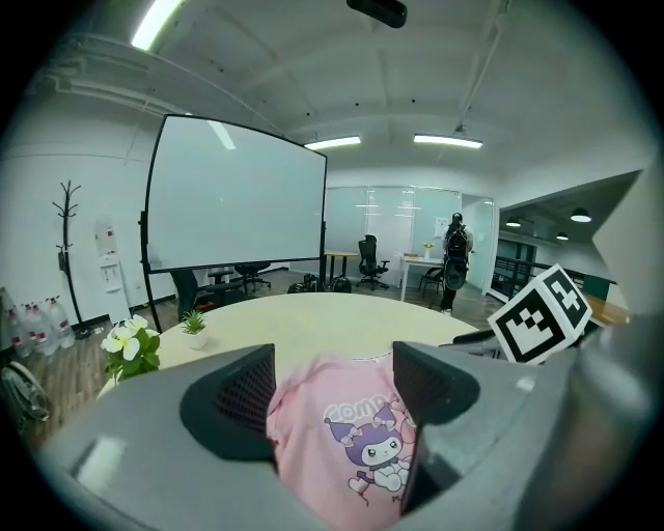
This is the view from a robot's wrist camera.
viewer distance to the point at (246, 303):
56 centimetres
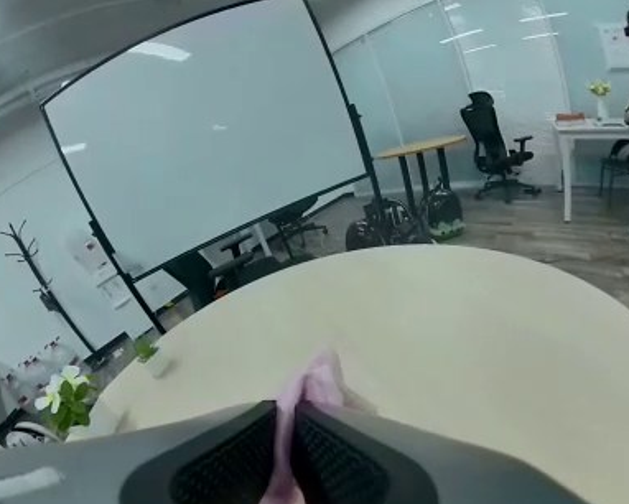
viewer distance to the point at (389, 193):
389 centimetres
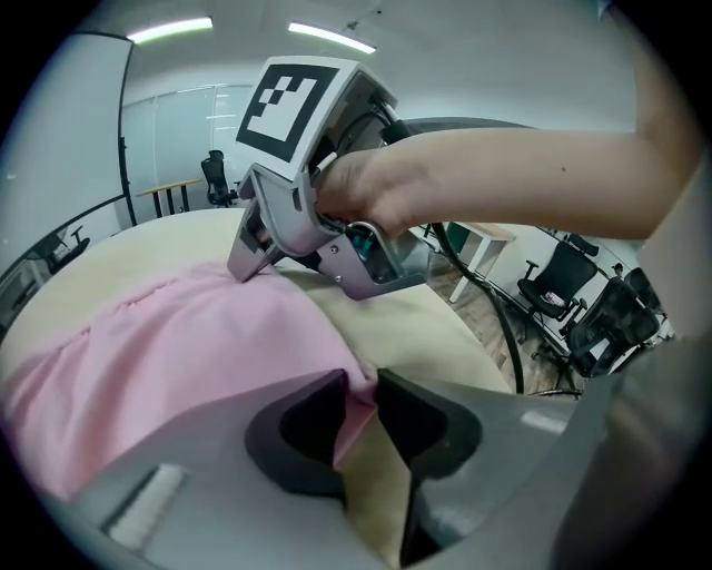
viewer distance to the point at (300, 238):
10 centimetres
